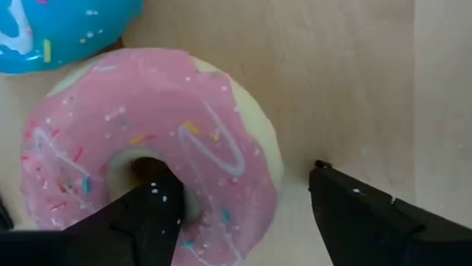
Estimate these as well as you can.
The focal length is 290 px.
If you spun the picture half a turn, which of the pink donut @ (199, 140) or the blue sprinkled donut @ (32, 7) would sit higher in the frame?
the pink donut
In the camera view, which side of the blue sprinkled donut @ (32, 7), left or right, faces away from the gripper?
left
Which appears later when sweeping across the photo from right to left, the pink donut @ (199, 140) or the blue sprinkled donut @ (32, 7)?
the blue sprinkled donut
